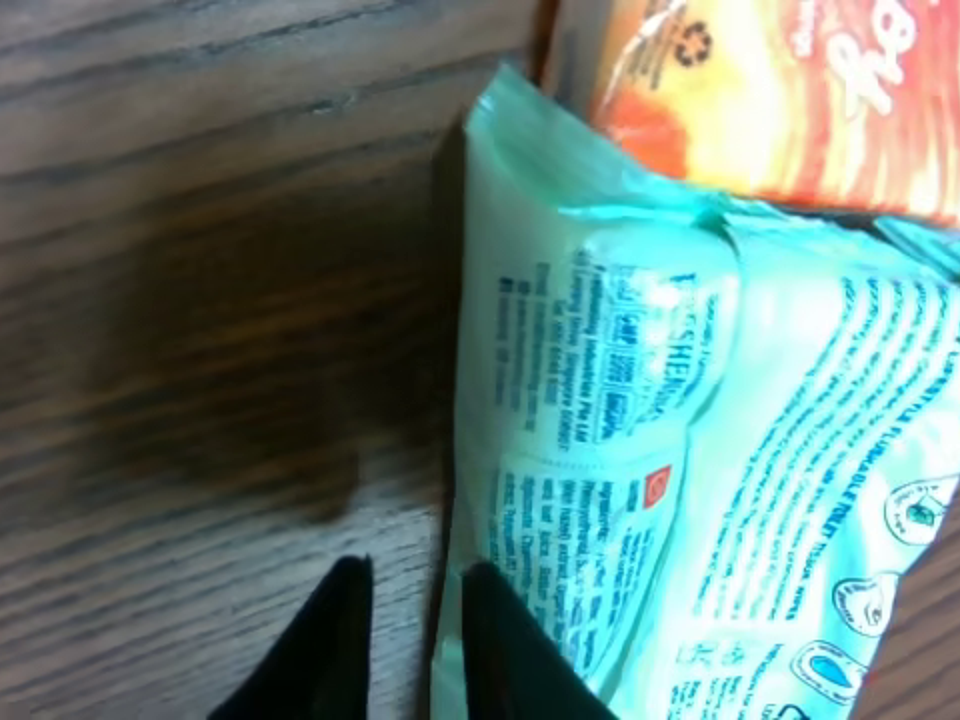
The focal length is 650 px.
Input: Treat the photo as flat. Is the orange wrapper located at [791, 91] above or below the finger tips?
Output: The orange wrapper located at [791, 91] appears above the finger tips in the photo.
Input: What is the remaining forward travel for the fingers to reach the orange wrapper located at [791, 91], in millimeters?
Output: Around 17 millimeters forward.
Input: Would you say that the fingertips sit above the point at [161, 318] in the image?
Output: No.
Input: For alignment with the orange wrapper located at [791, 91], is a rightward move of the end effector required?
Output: Yes.
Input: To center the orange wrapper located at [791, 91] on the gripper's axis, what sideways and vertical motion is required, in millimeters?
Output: Go 46 millimeters right and 68 millimeters up.
